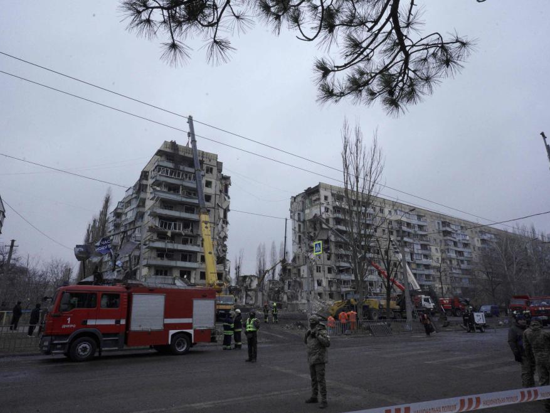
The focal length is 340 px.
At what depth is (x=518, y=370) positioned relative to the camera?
30.9 feet

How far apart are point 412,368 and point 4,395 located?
9795 mm

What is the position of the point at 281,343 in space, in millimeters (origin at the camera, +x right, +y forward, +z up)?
(358, 18143, -7252)

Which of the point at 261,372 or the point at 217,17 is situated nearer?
the point at 217,17

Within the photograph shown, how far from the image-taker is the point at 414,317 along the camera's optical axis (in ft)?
105

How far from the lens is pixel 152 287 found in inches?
545

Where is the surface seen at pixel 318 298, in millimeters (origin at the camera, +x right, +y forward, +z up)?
(7244, 56867, -15227)

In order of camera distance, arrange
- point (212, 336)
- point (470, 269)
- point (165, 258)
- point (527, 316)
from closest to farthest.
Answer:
point (527, 316) → point (212, 336) → point (165, 258) → point (470, 269)

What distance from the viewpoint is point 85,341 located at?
1179 cm

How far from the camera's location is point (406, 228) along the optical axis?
252 ft

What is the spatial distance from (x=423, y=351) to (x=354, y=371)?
567 cm

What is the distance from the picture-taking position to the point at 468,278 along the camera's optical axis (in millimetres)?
79982

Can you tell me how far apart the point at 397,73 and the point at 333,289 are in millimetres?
57057

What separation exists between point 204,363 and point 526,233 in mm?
78535

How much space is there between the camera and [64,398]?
6.61 metres

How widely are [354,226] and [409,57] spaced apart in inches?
898

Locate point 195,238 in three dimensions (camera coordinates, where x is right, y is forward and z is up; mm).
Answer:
(-12330, 53320, -5056)

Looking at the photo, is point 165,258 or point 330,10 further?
point 165,258

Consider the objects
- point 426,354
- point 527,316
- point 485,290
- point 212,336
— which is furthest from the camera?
point 485,290

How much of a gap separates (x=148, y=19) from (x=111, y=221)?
73666mm

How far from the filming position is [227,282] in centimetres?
5400

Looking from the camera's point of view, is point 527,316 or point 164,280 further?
point 164,280

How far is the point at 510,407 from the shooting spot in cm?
605
